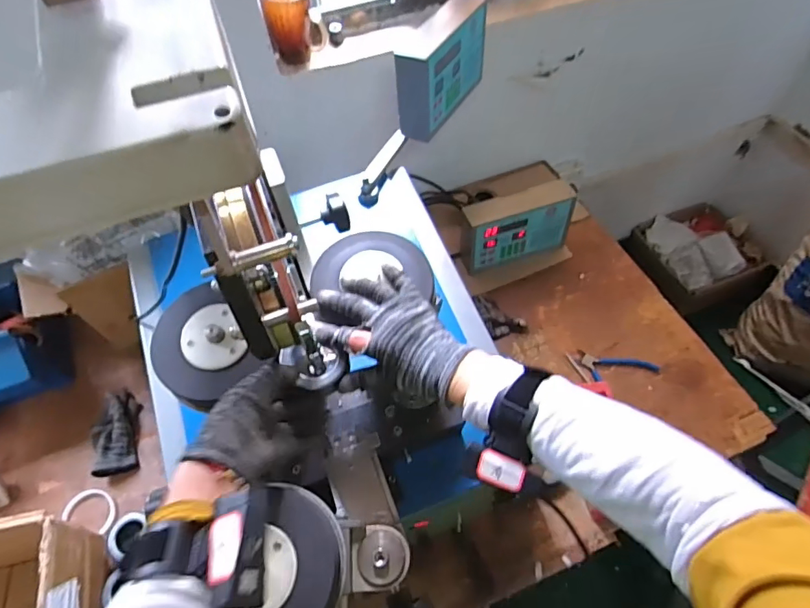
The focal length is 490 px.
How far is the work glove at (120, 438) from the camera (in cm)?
89.3
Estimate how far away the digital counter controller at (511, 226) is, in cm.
104.5
